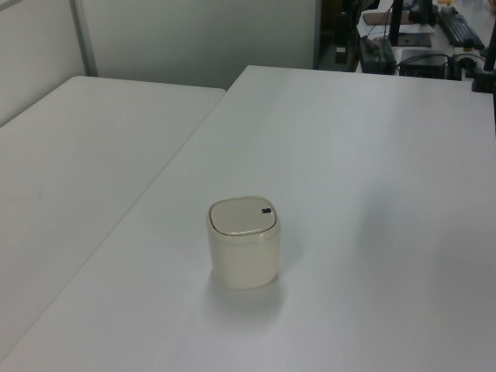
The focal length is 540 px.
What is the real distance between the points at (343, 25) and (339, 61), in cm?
7.9
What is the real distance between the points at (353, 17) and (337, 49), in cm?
6.4
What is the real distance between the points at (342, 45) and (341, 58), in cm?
4.1
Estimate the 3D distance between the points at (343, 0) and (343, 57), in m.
0.10
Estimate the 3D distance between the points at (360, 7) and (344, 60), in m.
0.10
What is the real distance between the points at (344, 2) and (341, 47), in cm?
8.0
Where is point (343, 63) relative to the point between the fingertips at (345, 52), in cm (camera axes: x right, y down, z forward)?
-1.4, 3.1, -3.6
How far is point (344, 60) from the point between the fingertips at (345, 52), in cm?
5.2
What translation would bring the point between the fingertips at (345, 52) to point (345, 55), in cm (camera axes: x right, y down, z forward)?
-1.2, 1.9, -4.8
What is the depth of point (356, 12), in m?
1.01
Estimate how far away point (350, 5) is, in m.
0.99
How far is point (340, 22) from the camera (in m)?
0.98
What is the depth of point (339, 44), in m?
1.00
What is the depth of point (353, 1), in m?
0.98
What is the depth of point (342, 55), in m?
1.03
